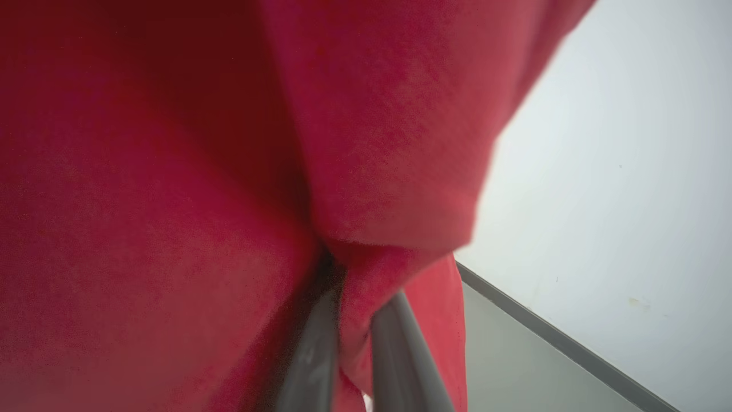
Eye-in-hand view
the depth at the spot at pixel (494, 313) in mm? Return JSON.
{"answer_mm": 717}
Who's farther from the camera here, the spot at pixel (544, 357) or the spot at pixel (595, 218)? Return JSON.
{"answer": "spot at pixel (544, 357)"}
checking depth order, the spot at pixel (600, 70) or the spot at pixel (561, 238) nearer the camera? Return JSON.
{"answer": "spot at pixel (600, 70)"}
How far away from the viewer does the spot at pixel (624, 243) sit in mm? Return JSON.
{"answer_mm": 456}
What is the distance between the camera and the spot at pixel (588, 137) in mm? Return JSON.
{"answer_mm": 458}
